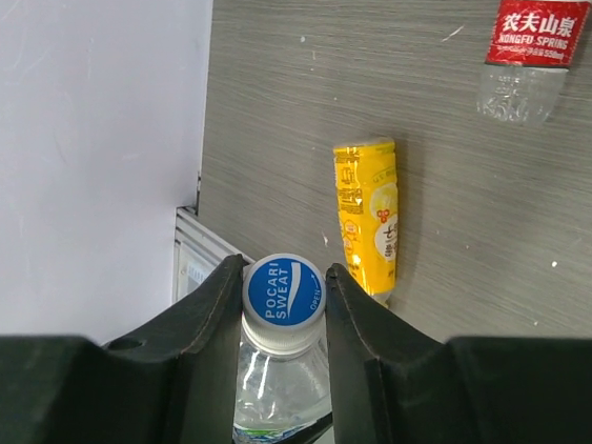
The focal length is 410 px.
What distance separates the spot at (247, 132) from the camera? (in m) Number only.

0.655

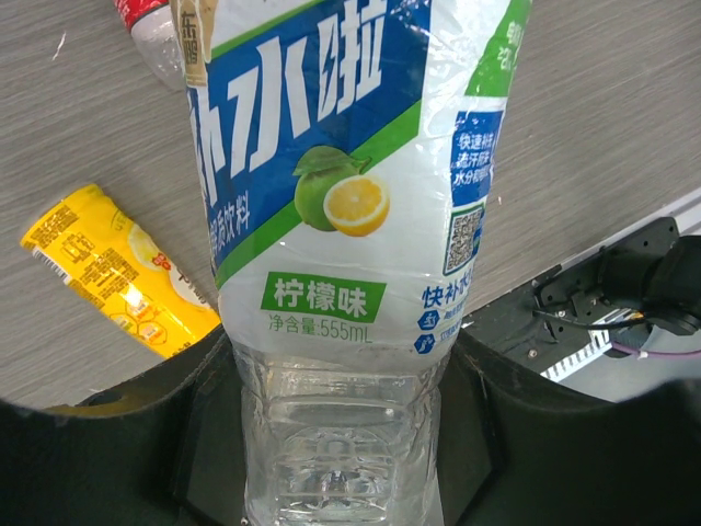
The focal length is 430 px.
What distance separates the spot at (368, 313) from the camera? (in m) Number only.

0.081

